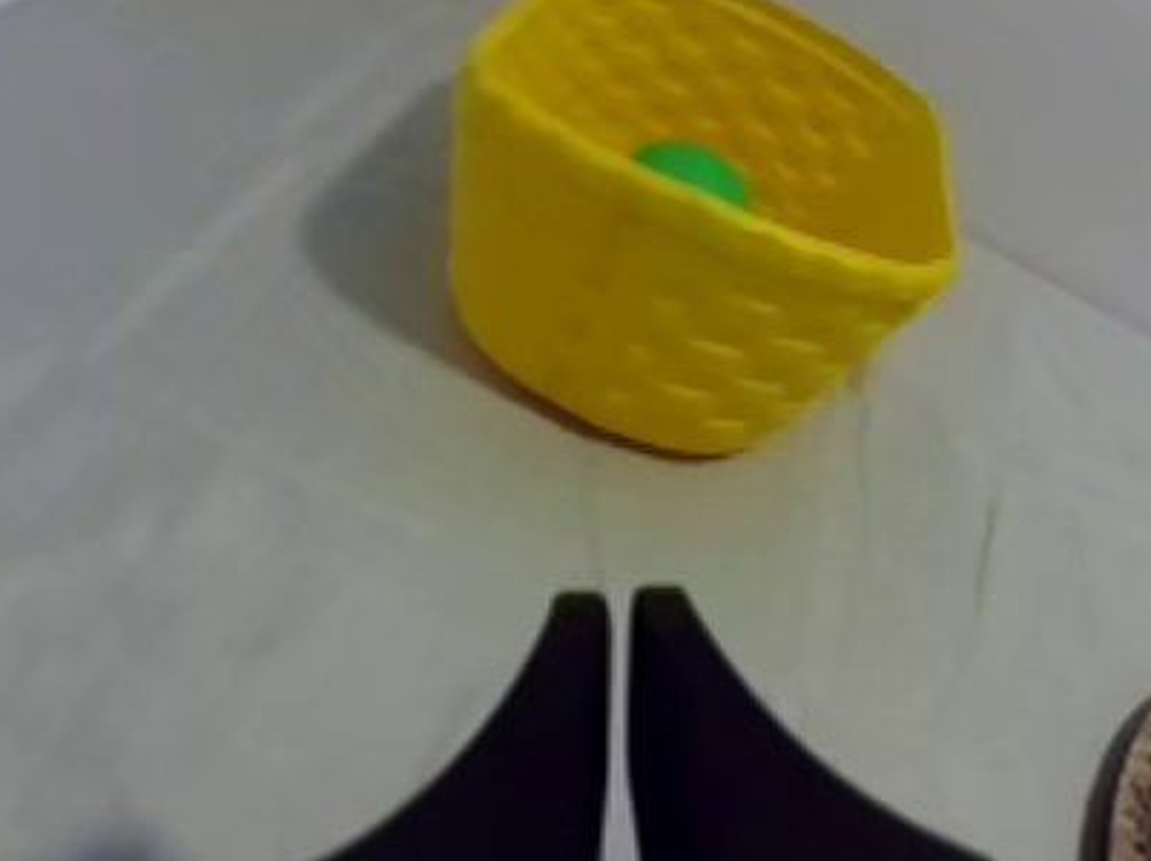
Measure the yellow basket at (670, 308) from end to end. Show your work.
Physical span ≈ 17.7 cm
Endpoints: (456, 84), (888, 331)
Span in the image = √((888 − 456)² + (331 − 84)²) = 498 px
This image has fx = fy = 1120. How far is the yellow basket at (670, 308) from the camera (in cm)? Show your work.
Distance = focal length × physical span / span in the image = 1120 × 17.7 / 498 = 39.8 cm
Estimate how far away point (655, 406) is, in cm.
41.9
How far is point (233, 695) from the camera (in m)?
0.309
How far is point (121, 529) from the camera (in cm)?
33.8
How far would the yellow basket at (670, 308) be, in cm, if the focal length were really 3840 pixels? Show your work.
Distance = focal length × physical span / span in the image = 3840 × 17.7 / 498 = 136.5 cm
